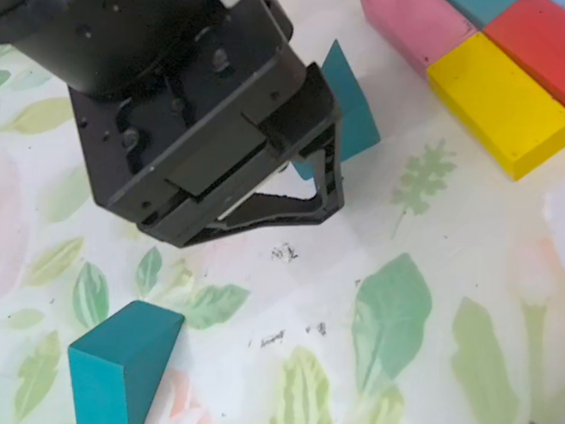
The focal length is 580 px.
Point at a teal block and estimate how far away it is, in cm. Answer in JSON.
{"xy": [120, 356], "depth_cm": 23.1}
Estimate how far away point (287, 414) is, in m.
0.22
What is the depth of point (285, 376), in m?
0.23
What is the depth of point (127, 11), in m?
0.15
